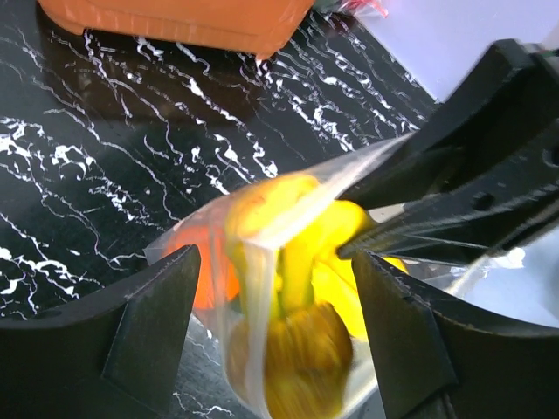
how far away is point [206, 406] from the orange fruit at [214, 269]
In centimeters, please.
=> Approx. 27.3 centimeters.
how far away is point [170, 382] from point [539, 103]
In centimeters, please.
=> Approx. 18.5 centimeters.
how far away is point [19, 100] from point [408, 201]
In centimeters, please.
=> Approx. 42.8 centimeters.
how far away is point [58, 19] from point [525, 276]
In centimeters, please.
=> Approx. 85.2 centimeters.
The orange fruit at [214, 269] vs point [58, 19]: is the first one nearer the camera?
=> Yes.
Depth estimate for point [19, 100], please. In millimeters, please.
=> Approx. 381 millimeters.
